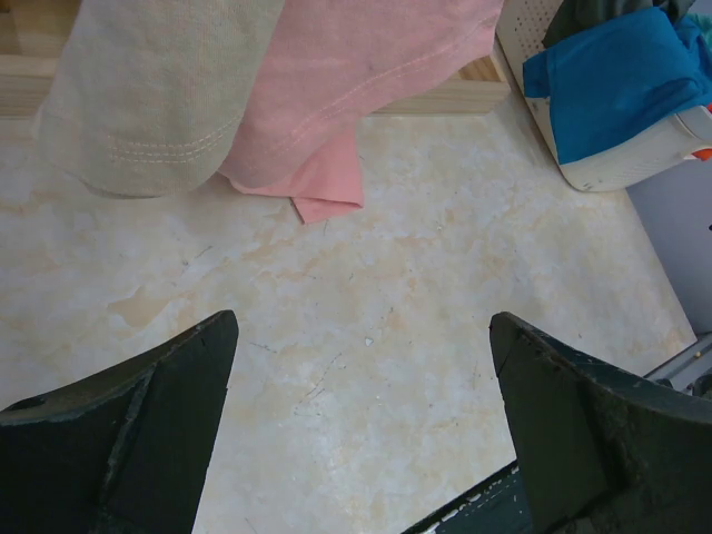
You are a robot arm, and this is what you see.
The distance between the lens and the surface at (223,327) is 14 cm.
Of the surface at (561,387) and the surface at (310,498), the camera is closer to the surface at (561,387).
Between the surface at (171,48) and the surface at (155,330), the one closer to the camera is the surface at (171,48).
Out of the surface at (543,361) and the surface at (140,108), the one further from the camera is the surface at (140,108).
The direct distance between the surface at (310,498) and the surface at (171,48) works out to 34 cm.
